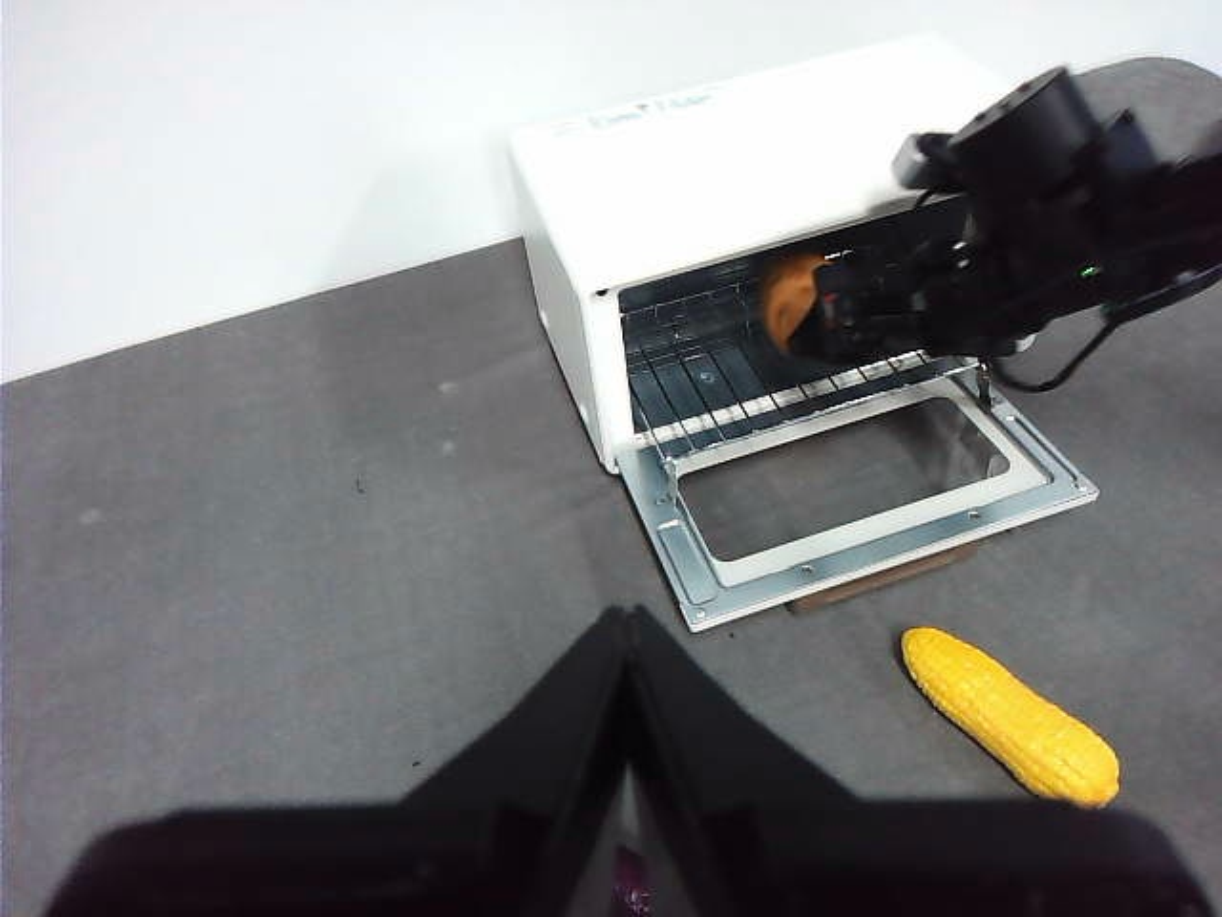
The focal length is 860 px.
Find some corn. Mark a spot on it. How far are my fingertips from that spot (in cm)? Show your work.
Where the fingertips would meet: pixel (632, 668), depth: about 12.3 cm
Corn: pixel (1051, 749), depth: about 47.5 cm
Ahead = object depth - fingertip depth = 47.5 - 12.3 = 35.2 cm
Right of the fingertips: about 23.1 cm
Down from the fingertips: about 12.8 cm
Straight-line distance = sqrt(ahead^2 + right^2 + down^2) = sqrt(35.2^2 + 23.1^2 + 12.8^2) = 44.0 cm
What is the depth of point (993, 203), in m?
0.444
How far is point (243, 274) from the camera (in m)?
0.829
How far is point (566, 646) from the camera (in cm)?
58.7
